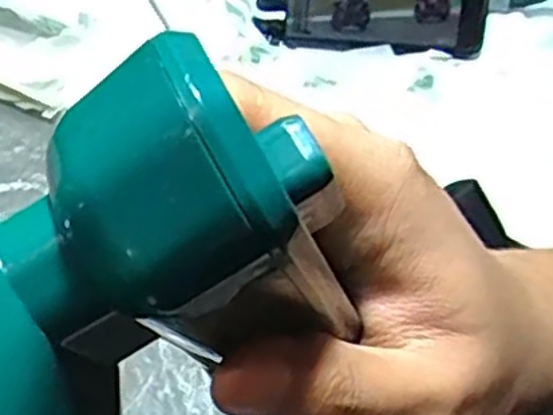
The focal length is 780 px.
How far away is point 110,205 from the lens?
0.366 feet

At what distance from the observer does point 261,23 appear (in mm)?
561

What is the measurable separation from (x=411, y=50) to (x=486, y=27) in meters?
0.054

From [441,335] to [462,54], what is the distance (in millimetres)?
434

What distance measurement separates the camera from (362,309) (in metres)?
0.190

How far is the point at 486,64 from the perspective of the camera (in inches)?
23.36

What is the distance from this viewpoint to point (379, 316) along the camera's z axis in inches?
7.36

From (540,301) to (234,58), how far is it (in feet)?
1.128

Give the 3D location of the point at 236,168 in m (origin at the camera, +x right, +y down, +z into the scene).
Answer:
(-0.006, -0.005, 0.109)

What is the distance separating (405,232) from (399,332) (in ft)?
0.078

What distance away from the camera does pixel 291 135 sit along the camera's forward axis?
13.7cm

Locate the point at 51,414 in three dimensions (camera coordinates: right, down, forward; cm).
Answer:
(-3.8, 3.5, 12.4)

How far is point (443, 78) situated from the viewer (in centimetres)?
58.6

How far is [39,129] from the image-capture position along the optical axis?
0.476 m

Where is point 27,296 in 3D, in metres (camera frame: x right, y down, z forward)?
(-0.041, 0.014, 0.121)

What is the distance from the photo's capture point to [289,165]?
135mm
